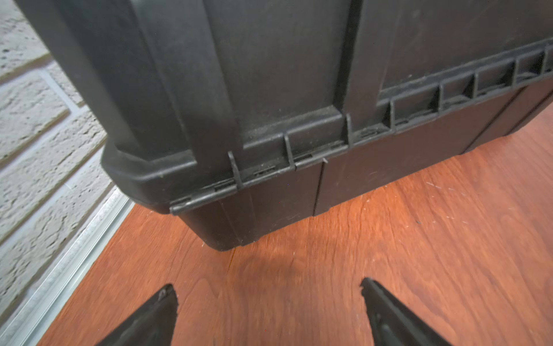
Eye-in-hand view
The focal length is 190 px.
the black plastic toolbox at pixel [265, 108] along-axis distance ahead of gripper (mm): 26
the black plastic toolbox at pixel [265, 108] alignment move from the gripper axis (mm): 3 to the left, 75 up
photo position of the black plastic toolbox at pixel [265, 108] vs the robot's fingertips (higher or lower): higher
